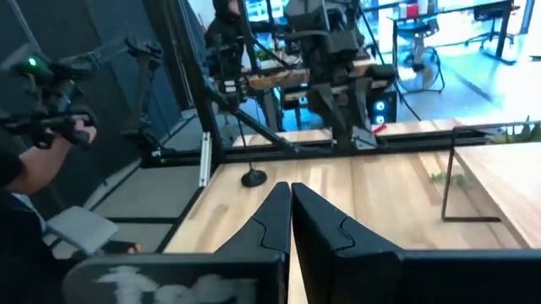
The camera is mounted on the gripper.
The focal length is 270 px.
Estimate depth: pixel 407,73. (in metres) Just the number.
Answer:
3.39
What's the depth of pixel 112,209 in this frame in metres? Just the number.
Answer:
2.31
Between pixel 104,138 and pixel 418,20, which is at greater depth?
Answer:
pixel 418,20
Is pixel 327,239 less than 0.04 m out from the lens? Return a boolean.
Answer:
False
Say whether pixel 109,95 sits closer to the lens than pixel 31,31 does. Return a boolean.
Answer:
False
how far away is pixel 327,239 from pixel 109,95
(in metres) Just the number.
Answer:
3.21
